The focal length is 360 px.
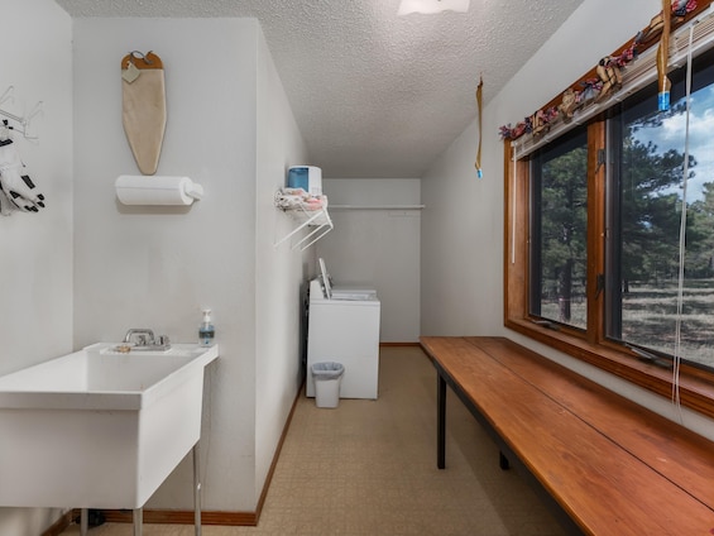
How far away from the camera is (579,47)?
1.73 m

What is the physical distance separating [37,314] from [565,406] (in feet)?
7.24

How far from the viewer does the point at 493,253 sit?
2702 mm

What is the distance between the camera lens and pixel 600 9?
1590 mm

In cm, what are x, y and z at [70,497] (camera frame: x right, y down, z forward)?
(-94, 75, 113)

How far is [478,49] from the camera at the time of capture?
202cm

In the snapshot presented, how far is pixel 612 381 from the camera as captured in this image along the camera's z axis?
1520mm

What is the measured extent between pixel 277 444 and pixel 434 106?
2700 mm

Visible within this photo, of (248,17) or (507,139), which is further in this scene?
(507,139)

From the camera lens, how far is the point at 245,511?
173cm

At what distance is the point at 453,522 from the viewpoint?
175 cm

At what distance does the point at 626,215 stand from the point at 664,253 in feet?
0.85

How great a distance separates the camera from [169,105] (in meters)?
1.71

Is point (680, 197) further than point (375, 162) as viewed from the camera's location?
No

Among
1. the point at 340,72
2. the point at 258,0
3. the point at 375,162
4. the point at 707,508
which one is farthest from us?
the point at 375,162

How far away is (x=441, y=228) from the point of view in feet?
13.5

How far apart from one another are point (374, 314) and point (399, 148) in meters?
1.83

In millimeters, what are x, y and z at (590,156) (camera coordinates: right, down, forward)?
(1117, -536, 1762)

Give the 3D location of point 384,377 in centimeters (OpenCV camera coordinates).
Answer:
(29, 119, 389)

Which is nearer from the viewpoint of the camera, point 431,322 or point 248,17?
point 248,17

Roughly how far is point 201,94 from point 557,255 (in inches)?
84.4

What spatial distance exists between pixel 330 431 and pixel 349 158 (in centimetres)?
297

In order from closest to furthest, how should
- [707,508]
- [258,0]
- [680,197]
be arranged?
[707,508], [680,197], [258,0]
